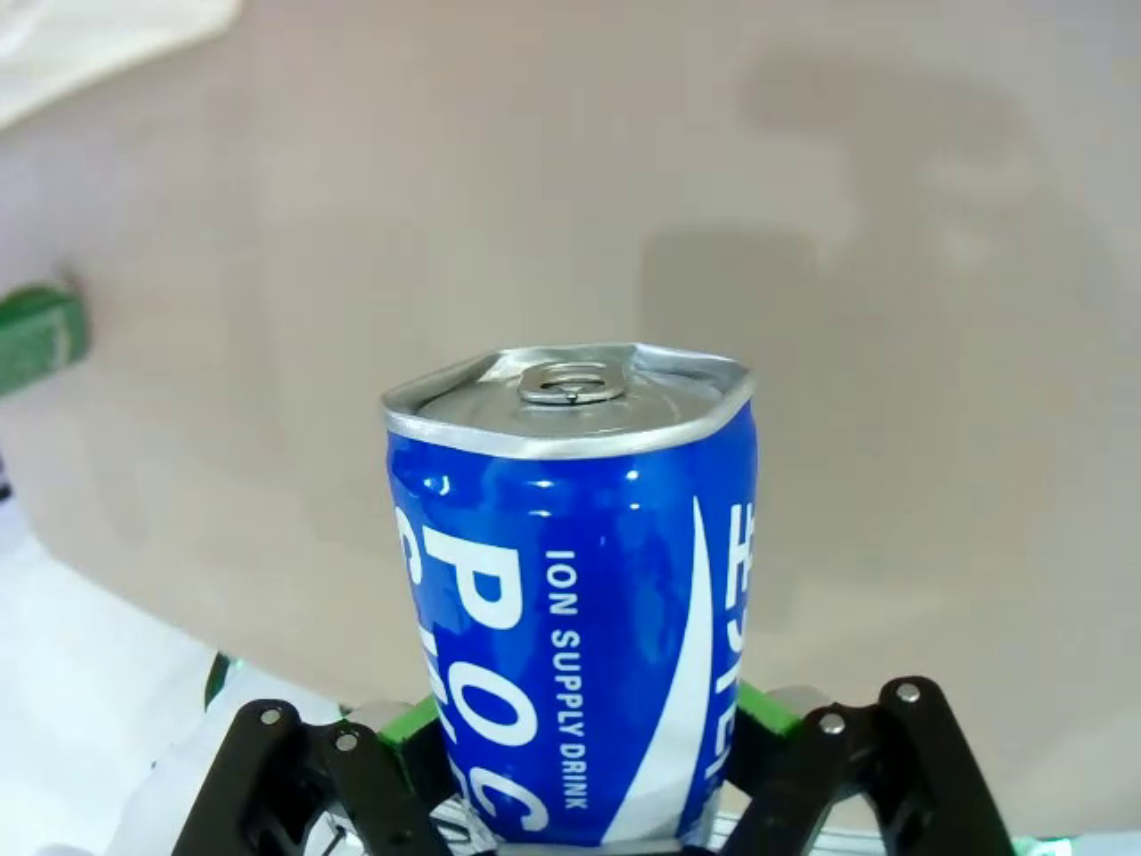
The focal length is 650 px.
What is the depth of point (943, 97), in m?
0.143
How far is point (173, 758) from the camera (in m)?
0.468
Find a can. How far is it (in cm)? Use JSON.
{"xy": [576, 480], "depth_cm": 7.5}
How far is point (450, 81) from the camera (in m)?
0.187
